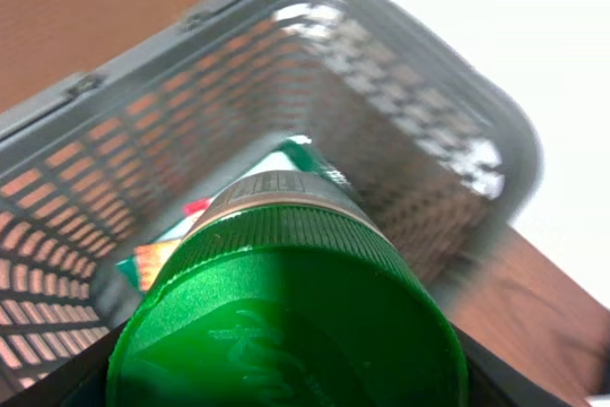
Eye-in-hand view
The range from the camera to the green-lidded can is 6.5 centimetres.
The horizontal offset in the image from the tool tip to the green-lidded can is 0.3 centimetres right.
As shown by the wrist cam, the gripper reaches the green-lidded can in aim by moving up.
